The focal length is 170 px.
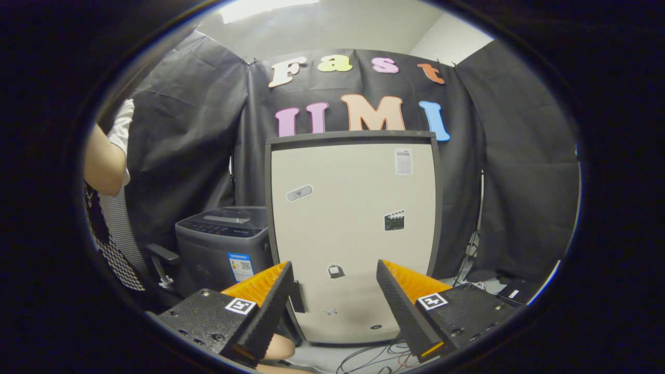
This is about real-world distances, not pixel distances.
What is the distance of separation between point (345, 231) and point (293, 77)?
0.847m

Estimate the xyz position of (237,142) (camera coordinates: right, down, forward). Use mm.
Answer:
(-476, -282, 679)

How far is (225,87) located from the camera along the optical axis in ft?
1.718

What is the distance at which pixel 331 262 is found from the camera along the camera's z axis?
28.9cm

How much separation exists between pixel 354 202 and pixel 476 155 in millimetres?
834

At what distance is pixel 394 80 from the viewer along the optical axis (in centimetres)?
62.1

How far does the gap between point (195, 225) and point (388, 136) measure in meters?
0.535

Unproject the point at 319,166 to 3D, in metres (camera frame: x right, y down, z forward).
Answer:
(-0.029, -0.052, 0.279)

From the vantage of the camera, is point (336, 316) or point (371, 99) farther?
point (371, 99)

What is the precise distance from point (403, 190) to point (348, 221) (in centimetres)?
11.3

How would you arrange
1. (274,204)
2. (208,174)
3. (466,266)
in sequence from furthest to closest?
(466,266), (208,174), (274,204)

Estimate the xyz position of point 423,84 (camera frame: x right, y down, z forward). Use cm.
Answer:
(44.6, -64.8, 62.0)

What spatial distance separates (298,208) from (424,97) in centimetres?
82.6

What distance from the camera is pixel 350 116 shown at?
0.619m

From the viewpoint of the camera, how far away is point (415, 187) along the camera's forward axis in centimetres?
27.4

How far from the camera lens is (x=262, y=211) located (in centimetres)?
53.3

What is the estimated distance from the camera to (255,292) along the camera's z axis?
0.084m

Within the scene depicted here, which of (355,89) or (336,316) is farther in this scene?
(355,89)

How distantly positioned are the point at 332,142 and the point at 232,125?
2.173 feet

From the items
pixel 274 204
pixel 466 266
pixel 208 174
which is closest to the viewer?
pixel 274 204

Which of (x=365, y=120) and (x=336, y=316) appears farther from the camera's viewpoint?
(x=365, y=120)

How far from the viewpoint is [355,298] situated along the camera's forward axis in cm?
29.2

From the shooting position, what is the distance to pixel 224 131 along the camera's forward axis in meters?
0.604
